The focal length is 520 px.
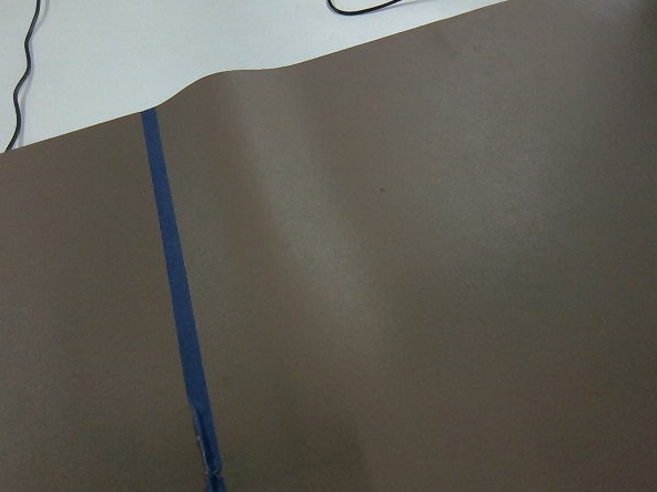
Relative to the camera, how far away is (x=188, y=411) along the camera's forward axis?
245 millimetres

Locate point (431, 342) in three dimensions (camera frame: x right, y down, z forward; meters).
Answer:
(0.049, 0.047, 0.248)

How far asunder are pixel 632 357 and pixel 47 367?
0.283 m

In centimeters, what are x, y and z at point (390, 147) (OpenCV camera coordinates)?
(3.7, -5.8, 30.6)

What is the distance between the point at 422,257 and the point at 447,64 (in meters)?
0.141

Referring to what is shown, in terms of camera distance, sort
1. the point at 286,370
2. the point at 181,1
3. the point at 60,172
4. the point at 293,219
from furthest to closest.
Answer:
the point at 181,1, the point at 60,172, the point at 293,219, the point at 286,370

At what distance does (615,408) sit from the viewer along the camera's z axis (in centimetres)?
22.4

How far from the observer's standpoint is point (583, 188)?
0.278m

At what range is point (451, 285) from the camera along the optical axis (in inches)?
10.26

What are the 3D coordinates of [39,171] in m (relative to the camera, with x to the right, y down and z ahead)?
(-0.183, -0.047, 0.328)

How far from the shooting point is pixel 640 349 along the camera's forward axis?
0.234 meters

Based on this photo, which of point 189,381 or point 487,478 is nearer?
point 487,478

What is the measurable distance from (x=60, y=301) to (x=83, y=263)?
0.080 ft

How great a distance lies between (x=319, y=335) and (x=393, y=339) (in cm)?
3.7

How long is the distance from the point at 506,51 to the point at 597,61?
56 millimetres

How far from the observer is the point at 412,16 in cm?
51.8

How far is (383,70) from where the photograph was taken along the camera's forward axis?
0.336m

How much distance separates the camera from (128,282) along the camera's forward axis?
0.282 metres

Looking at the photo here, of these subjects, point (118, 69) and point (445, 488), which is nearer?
point (445, 488)

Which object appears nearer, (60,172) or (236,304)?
(236,304)

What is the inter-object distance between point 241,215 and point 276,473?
138mm

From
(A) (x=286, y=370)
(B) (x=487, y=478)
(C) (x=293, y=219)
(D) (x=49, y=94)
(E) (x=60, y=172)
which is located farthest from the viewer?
(D) (x=49, y=94)

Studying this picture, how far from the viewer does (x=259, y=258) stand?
0.919ft
